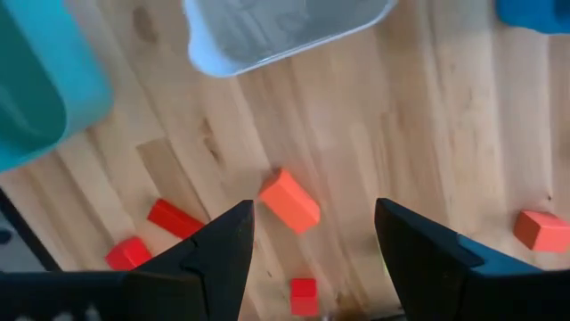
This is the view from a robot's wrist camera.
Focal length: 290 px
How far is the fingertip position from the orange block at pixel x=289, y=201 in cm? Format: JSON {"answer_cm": 17.5}
